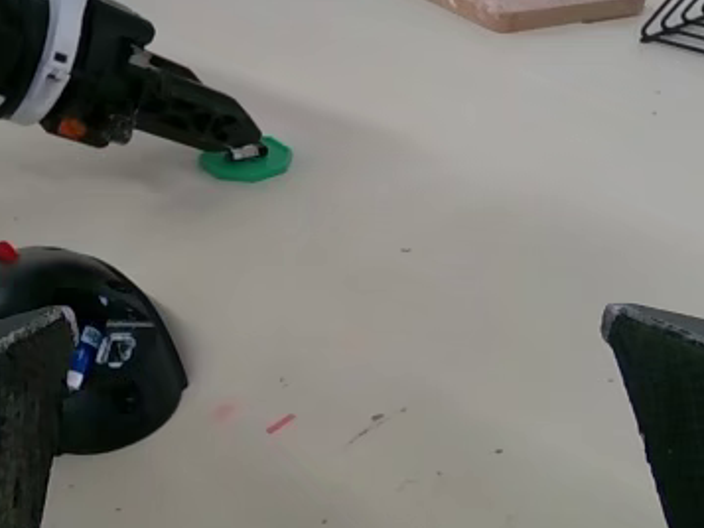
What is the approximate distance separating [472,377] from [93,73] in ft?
0.628

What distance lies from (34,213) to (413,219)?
6.75 inches

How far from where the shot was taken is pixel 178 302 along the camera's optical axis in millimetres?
292

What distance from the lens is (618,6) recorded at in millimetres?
616

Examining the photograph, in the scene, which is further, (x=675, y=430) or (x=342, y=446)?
(x=342, y=446)

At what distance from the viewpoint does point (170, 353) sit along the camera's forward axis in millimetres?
248

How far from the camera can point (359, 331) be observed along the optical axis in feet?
0.924

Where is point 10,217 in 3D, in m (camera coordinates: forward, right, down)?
(0.336, -0.155, -0.021)

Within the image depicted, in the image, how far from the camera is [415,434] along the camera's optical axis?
240 millimetres

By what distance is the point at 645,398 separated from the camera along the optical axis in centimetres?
9.7

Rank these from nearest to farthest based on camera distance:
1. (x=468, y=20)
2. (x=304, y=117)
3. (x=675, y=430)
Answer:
(x=675, y=430)
(x=304, y=117)
(x=468, y=20)

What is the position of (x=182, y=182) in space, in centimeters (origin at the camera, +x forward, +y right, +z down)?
(37.0, -8.3, -4.0)

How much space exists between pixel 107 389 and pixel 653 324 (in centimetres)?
17.7

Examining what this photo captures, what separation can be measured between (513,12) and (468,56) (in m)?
0.067

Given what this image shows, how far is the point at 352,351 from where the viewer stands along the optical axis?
272mm

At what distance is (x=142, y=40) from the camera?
1.066 ft

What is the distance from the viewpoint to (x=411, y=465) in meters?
0.230

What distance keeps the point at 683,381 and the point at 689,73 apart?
0.490 meters

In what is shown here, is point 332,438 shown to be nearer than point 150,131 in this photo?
Yes

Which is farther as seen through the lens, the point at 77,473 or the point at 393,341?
the point at 393,341

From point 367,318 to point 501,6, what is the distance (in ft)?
1.246

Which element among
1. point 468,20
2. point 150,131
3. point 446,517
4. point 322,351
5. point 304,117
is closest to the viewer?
point 446,517

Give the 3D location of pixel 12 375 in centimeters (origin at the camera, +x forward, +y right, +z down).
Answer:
(7.7, -3.5, 1.2)
